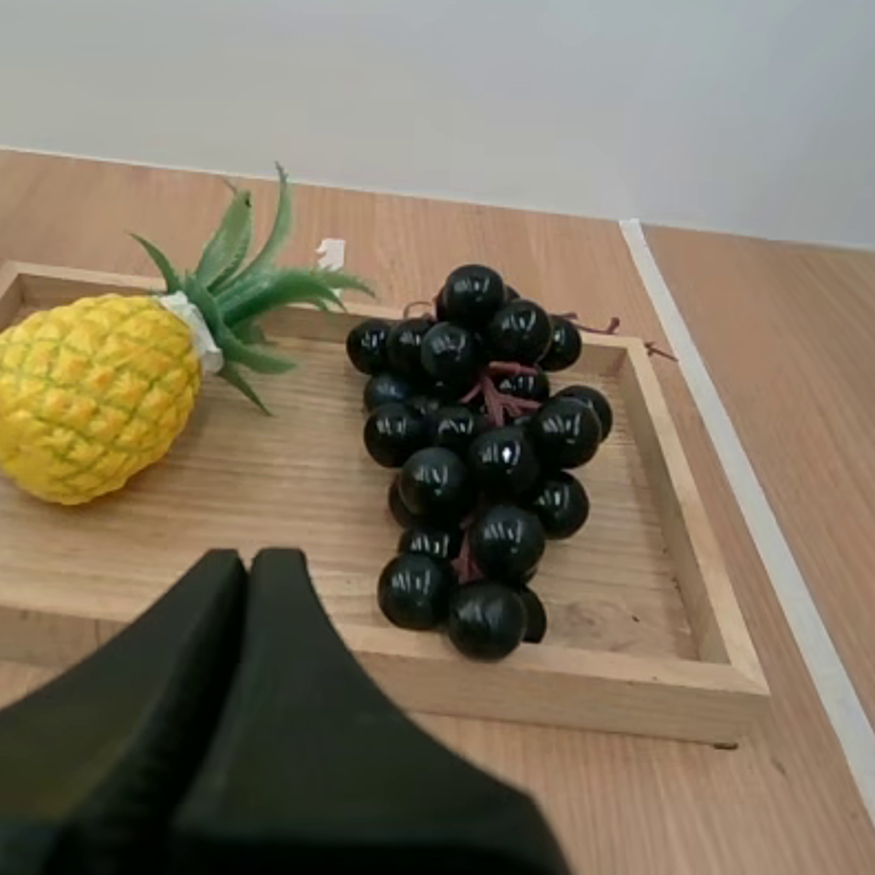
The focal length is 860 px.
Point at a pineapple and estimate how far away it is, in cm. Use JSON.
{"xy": [87, 389], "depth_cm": 23.7}
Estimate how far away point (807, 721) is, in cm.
24.6
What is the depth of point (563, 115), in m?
0.454
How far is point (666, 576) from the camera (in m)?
0.272
